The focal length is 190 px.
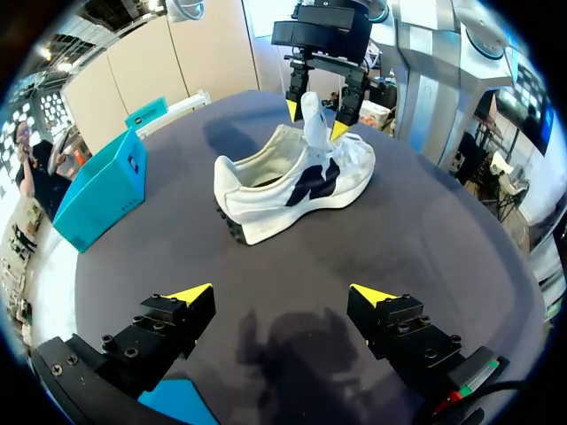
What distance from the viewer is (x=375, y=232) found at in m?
0.259

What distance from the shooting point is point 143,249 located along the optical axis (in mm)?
288

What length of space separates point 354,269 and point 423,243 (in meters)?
0.130

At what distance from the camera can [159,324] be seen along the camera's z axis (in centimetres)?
5.5

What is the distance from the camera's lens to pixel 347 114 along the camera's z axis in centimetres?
19.6

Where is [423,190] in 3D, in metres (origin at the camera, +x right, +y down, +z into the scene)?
(0.282, -0.052, 0.296)

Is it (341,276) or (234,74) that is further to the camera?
(234,74)

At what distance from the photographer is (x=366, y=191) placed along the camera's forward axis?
31.1 cm

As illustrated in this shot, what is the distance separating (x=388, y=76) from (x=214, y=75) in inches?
94.37

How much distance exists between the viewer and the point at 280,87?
6.396 feet

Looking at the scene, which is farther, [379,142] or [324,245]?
[379,142]

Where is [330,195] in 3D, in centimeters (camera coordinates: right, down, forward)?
(7.3, -3.2, 27.3)

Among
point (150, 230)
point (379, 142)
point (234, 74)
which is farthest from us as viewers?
point (234, 74)

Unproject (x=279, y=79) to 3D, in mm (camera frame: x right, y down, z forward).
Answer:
(-34, -1699, 1867)

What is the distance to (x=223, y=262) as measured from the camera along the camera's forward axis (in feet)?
0.848

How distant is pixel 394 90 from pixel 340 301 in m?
2.675

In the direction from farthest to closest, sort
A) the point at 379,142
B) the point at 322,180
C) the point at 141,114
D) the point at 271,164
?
the point at 141,114 > the point at 379,142 > the point at 271,164 > the point at 322,180

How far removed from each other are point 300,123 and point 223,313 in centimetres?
51.1

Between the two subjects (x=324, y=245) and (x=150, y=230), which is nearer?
(x=324, y=245)

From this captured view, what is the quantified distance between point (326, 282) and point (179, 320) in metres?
0.193

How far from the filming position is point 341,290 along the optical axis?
0.214 metres

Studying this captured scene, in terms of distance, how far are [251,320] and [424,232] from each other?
0.293 meters

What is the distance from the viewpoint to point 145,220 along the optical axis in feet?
1.105
